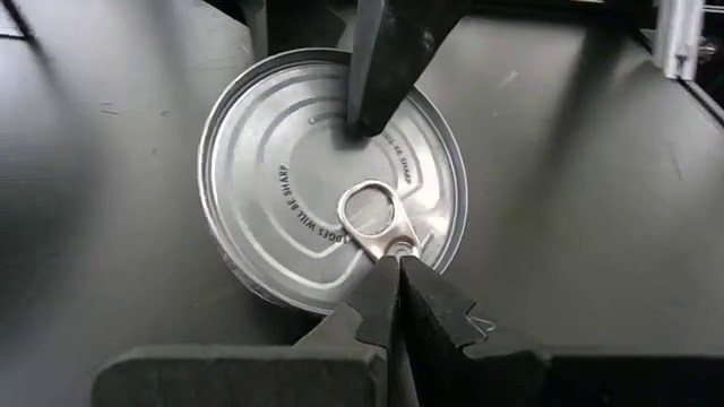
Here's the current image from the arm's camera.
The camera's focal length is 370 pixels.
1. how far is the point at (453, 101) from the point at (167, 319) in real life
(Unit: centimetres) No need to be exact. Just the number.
20
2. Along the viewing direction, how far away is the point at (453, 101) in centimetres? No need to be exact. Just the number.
24
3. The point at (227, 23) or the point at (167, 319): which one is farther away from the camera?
point at (227, 23)
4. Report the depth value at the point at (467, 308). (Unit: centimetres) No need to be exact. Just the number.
7
